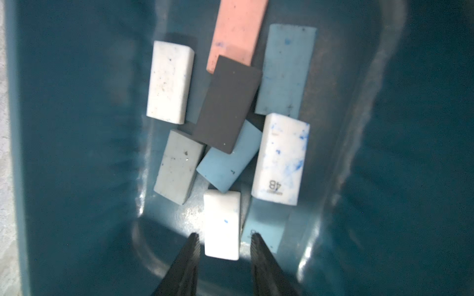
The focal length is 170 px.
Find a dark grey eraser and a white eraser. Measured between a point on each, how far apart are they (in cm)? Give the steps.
Dark grey eraser: pixel (236, 80), depth ≈ 8.8 cm
White eraser: pixel (173, 57), depth ≈ 10.1 cm
Offset across the image ≈ 4.1 cm
Depth offset = 10.1 - 8.8 = 1.3 cm
Straight-line distance = √(offset across the image² + depth offset²) = √(4.1² + 1.3²) = 4.3 cm
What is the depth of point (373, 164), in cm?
8.7
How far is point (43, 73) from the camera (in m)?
0.066
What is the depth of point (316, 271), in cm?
10.8
